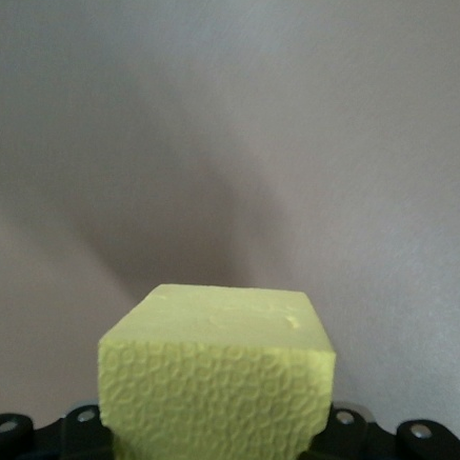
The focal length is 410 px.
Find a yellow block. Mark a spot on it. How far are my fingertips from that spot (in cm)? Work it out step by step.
Where the fingertips would meet: at (227, 391), depth ≈ 16.4 cm
Yellow block: at (218, 374), depth ≈ 10.3 cm
Ahead = object depth - fingertip depth = 10.3 - 16.4 = -6.1 cm
Right of the fingertips ≈ 0.2 cm
Down from the fingertips ≈ -2.8 cm
Straight-line distance = √(ahead² + right² + down²) = √((-6.1)² + 0.2² + (-2.8)²) = 6.7 cm
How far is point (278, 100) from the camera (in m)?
0.206
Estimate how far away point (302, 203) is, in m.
0.215
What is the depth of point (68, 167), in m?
0.219
